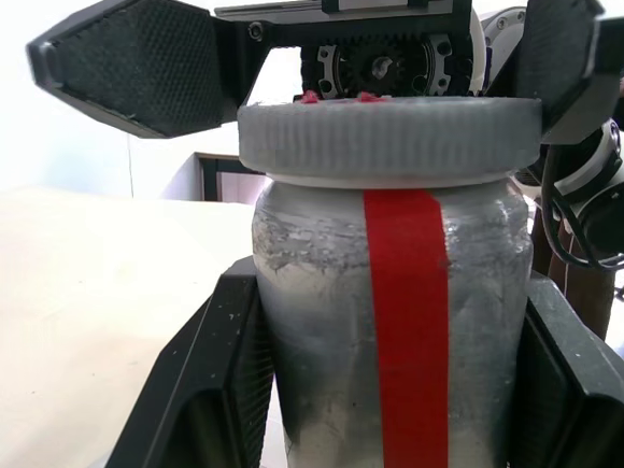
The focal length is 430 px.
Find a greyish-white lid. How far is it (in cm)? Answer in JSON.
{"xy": [424, 141], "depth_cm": 5.5}
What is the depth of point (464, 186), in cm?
6.0
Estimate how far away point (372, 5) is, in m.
0.115
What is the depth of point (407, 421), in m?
0.063
